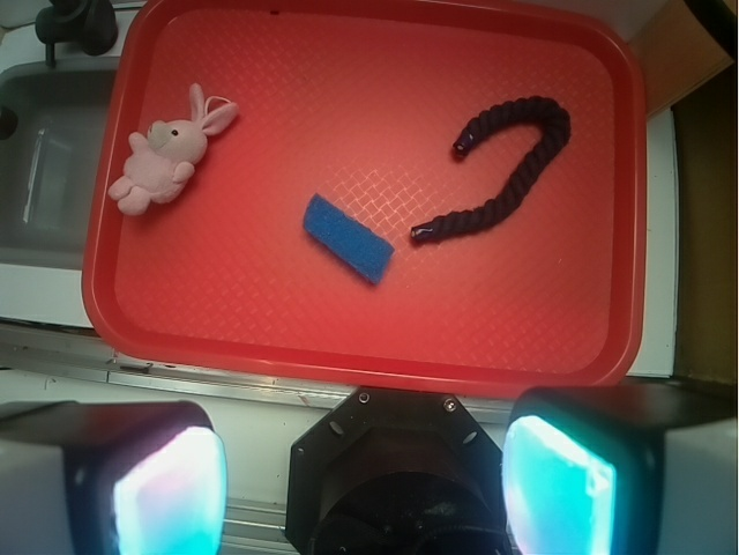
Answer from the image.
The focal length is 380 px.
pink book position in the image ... Not visible
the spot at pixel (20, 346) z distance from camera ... 30.1 cm
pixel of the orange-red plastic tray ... (371, 347)
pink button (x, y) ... Not in frame
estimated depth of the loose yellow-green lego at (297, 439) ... Not found
